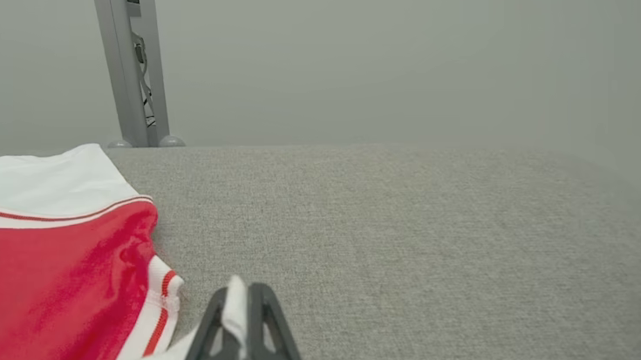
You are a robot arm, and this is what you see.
Query: how far apart the spot at 385,203 and the post near 126,24
Roughly is fine.
Result: 40 centimeters
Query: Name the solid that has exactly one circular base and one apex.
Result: A cone
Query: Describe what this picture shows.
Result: A gripper holds part of a red and white piece of fabric on a grey textured surface, with a grey post and a plain pale wall behind.
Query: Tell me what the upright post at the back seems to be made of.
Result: It seems to be made of grey metal.
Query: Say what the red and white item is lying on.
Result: It is lying on a grey textured surface.
